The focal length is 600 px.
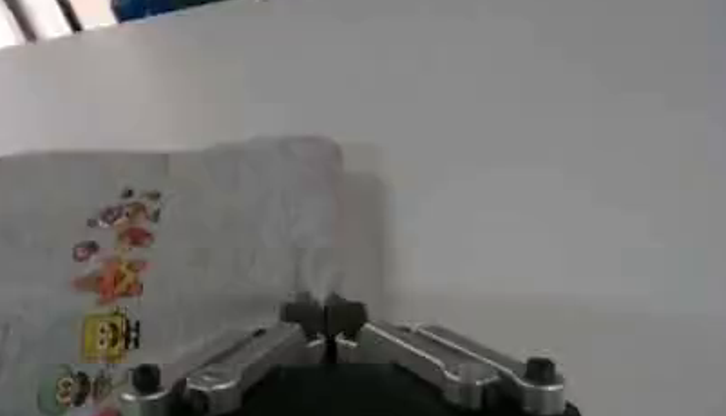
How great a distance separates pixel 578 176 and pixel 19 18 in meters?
2.183

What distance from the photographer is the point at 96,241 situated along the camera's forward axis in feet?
0.896

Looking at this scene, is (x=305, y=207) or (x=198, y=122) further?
(x=198, y=122)

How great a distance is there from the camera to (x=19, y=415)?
21.4 centimetres

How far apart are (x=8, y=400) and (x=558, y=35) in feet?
1.054

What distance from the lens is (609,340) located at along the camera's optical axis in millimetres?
205

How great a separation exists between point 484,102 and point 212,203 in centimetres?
14.6

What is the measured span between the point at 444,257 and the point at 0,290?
197 millimetres

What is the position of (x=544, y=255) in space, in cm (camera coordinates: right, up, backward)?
(6.8, -1.8, -23.4)

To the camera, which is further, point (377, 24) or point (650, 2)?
point (377, 24)

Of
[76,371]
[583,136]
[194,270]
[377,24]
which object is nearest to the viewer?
[76,371]

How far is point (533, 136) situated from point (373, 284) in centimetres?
10.7

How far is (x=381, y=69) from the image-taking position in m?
0.351

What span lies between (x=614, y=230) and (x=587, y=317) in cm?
4.3

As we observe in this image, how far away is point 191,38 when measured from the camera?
1.420ft

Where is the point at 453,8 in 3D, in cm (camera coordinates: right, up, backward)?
(5.7, 12.8, -38.5)

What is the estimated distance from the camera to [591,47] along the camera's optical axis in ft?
1.069

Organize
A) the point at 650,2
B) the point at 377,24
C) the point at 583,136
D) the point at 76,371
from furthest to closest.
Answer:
the point at 377,24 → the point at 650,2 → the point at 583,136 → the point at 76,371

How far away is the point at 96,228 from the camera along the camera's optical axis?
0.916 ft

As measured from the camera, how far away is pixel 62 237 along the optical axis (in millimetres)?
278

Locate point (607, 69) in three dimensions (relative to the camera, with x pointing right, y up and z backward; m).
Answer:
(0.122, 0.070, -0.309)

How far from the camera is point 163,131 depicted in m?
0.350

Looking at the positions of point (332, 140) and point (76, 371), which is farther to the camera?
point (332, 140)
